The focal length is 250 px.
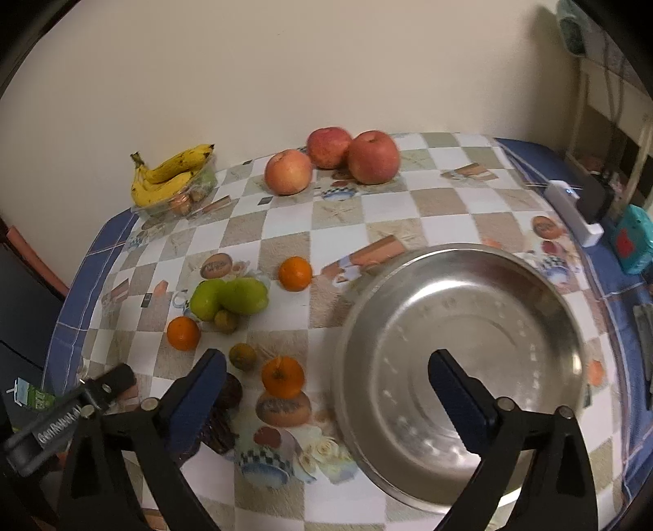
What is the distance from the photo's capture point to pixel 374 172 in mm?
312

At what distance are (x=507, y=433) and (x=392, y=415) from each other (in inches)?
5.71

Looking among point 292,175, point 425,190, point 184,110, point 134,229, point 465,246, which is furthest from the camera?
point 134,229

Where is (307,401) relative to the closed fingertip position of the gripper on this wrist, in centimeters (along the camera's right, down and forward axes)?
(-1.7, 6.9, 7.2)

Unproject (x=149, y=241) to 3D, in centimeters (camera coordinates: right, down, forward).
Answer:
(-34.5, -7.8, 40.2)

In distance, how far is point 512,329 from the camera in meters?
0.19

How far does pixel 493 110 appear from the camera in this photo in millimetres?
333

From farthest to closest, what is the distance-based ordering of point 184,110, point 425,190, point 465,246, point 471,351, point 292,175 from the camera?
1. point 184,110
2. point 292,175
3. point 425,190
4. point 465,246
5. point 471,351

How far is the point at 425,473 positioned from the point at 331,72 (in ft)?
1.79

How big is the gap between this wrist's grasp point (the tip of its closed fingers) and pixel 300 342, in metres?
0.11

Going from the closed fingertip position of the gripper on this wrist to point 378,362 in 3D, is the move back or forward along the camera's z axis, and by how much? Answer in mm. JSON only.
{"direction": "forward", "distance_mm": 75}

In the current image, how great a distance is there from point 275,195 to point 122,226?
474mm

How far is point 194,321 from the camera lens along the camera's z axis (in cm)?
27.3

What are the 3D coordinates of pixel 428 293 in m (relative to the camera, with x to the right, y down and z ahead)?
(0.100, 0.013, 0.229)

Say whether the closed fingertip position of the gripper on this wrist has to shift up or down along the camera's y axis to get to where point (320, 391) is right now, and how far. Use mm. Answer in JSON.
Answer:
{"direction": "down", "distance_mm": 60}

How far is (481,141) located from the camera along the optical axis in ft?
1.15

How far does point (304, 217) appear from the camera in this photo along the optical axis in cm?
31.9

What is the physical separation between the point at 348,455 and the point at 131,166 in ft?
2.35

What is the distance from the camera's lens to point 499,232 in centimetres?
24.3

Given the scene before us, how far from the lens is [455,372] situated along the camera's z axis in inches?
3.33

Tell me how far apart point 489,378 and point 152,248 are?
526mm

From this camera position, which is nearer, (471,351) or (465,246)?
(471,351)

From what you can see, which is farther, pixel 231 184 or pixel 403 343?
pixel 231 184

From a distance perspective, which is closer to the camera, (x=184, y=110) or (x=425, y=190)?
(x=425, y=190)

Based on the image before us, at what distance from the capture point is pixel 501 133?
0.37m

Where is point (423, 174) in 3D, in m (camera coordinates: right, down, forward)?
(0.151, -0.162, 0.338)
